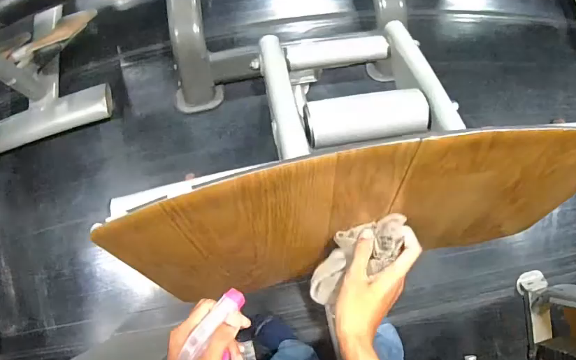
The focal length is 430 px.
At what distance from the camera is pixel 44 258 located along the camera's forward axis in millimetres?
1220

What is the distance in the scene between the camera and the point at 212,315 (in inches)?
15.06

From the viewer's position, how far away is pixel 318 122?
49.2 centimetres

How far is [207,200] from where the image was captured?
34.4cm

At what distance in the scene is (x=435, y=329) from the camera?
125.3 centimetres

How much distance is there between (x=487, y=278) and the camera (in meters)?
1.242

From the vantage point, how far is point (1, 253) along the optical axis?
1.233m

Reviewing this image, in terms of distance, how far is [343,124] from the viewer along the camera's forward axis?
490 mm

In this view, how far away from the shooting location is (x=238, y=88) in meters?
1.328
